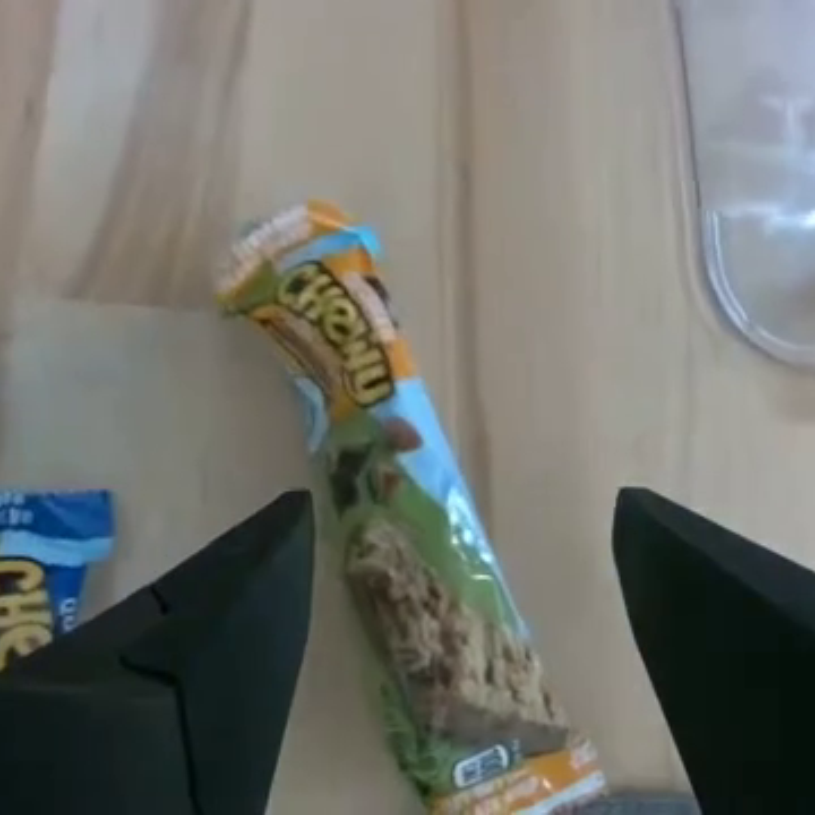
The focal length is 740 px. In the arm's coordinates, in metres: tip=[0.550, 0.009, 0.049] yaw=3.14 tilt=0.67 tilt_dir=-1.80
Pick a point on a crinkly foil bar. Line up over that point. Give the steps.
Crinkly foil bar: pixel (399, 510)
Going straight down, the gripper lands at: (440, 549)
Error right in the image ≈ -0.008 m
Error up in the image ≈ 0.007 m
Image right, in the arm's axes = (cos(yaw), sin(yaw)) = (cos(3.14), sin(3.14)) = (-1.000, 0.002)
Image up, in the arm's axes = (-sin(yaw), cos(yaw)) = (-0.002, -1.000)
Move = error right * image right + error up * image up = -0.008 * (-1.000, 0.002) + 0.007 * (-0.002, -1.000) = (0.008, -0.007) m
Target = tip + move = (0.550, 0.009) + (0.008, -0.007) = (0.558, 0.002) m
Length of the move = sqrt(0.008^2 + (-0.007)^2) = 0.011 m
Lined up to begin with (within 0.02 m)? 0.011 < 0.02, so yes
